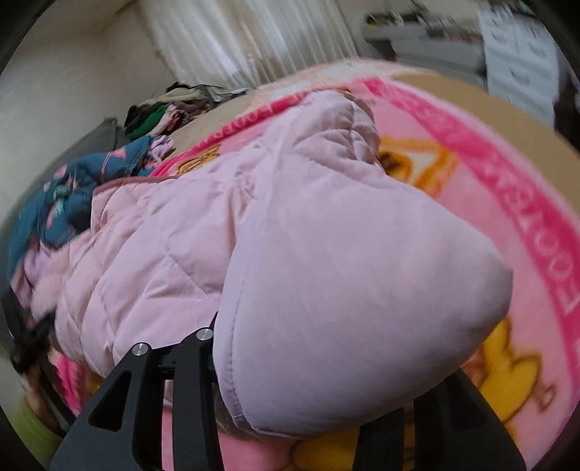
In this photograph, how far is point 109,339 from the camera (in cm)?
11.4

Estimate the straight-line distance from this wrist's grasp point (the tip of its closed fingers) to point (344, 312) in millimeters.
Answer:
77

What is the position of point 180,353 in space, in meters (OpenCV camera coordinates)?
(-0.040, 0.042, 0.067)

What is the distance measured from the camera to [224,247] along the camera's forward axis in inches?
4.99

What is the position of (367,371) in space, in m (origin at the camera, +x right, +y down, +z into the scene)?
(0.020, 0.034, 0.047)

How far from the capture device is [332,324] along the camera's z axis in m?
0.056

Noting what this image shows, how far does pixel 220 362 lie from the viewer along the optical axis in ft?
0.213

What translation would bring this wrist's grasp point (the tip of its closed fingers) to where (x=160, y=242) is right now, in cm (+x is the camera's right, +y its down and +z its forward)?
(-9.7, -3.3, 1.9)

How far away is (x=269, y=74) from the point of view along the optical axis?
2043mm

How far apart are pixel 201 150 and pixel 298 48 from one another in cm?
227.9

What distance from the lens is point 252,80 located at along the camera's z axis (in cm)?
209.4

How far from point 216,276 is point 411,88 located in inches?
25.36

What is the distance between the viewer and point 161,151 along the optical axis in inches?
37.07

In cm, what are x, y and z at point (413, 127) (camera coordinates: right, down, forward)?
(20.9, -18.4, 29.5)

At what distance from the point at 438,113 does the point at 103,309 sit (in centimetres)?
54.6

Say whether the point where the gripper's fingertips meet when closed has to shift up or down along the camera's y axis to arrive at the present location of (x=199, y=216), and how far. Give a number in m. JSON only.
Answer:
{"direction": "up", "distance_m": 0.052}

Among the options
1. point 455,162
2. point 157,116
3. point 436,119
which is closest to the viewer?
point 455,162

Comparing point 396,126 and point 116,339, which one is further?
point 396,126

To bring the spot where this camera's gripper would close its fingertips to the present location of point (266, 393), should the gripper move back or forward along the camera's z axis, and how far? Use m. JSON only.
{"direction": "back", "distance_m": 0.073}

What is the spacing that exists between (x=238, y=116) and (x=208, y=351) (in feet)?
3.195

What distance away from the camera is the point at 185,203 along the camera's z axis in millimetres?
170

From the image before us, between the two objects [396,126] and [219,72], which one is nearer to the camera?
[396,126]

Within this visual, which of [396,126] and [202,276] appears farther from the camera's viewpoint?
[396,126]

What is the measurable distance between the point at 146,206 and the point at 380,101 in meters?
0.497

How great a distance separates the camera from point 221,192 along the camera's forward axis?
0.163 meters

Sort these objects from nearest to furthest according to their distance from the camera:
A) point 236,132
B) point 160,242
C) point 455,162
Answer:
point 160,242, point 455,162, point 236,132

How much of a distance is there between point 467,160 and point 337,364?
30.2 centimetres
